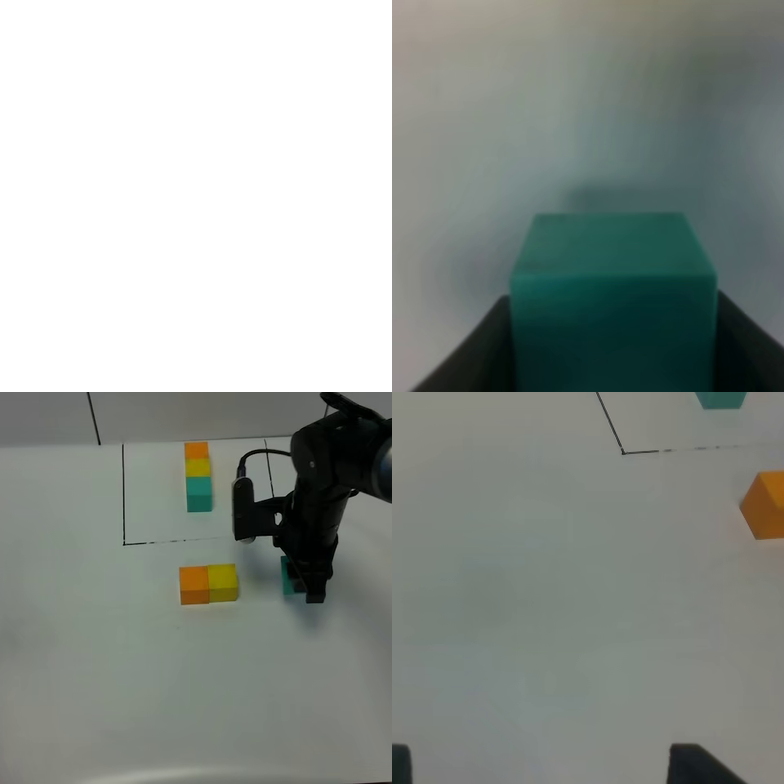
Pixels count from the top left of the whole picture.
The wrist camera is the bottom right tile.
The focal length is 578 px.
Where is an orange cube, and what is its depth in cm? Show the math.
Pixel: (782, 504)
Edges: (781, 471), (781, 537)
Apparent span = 537 - 471 = 66 px
Real span ~ 5.2 cm
Distance = focal length * real span / apparent span = 578 * 5.2 / 66 = 45.5 cm
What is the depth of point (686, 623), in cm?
42.8
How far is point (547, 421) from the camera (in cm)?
55.1
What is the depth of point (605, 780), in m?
0.357
